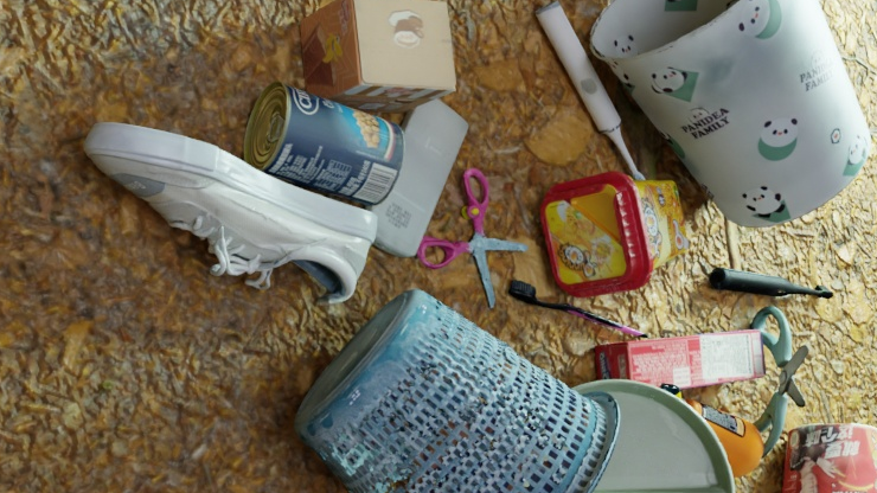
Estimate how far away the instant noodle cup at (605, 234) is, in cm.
108.7
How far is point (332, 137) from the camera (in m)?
0.859
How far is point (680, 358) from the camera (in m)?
1.135
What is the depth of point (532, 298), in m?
1.098
